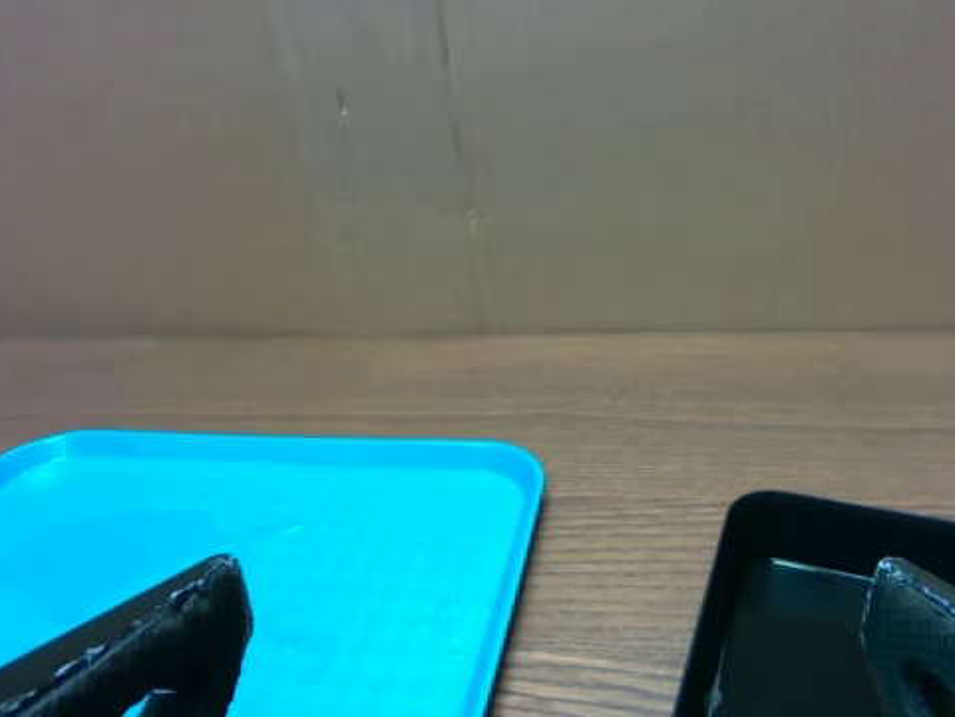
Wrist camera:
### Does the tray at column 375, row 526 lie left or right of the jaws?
left

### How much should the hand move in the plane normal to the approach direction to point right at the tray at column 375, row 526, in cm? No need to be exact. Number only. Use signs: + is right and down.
(-11, 19)

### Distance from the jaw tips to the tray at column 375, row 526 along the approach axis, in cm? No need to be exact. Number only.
24

